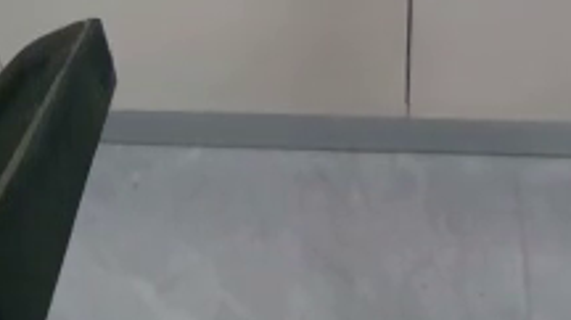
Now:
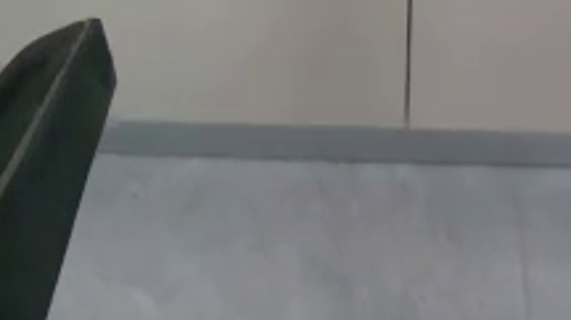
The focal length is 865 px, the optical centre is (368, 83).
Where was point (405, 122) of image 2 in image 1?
[406, 112]
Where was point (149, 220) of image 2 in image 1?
[150, 211]
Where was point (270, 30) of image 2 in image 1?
[271, 21]
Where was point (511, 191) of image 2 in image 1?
[512, 182]
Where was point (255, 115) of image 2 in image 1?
[255, 105]
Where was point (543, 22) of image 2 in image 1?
[543, 12]
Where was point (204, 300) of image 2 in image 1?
[206, 290]
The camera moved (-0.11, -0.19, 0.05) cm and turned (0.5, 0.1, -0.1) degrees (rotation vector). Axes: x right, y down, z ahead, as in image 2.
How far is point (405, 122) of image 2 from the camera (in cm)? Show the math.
In image 1: (406, 112)
Lens distortion: small
Without the rotation = (406, 112) rotated by (-0.5, -0.1, 0.1) degrees = (404, 120)
Shift in y = 120 - 122 = -2 px, too small to triangulate
Depth ≈ 91.0 cm
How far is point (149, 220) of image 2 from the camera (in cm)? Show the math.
In image 1: (150, 211)
Lens distortion: small
Without the rotation = (150, 211) rotated by (-0.5, -0.1, 0.1) degrees = (148, 218)
Shift in y = 218 - 220 = -2 px, too small to triangulate
Depth ≈ 97.4 cm
